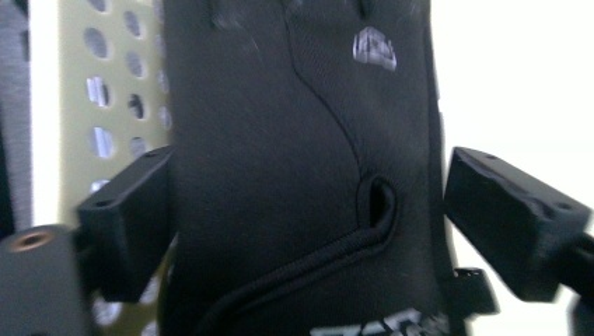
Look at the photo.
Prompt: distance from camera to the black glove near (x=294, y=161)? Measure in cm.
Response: 9.0 centimetres

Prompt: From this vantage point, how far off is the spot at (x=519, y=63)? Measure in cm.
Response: 13.1 centimetres

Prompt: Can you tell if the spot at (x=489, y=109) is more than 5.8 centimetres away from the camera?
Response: Yes

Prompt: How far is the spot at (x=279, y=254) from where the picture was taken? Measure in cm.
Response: 8.5 centimetres

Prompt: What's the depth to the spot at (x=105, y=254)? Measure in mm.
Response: 66 millimetres

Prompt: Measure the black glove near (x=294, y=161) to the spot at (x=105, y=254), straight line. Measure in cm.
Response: 5.2 centimetres

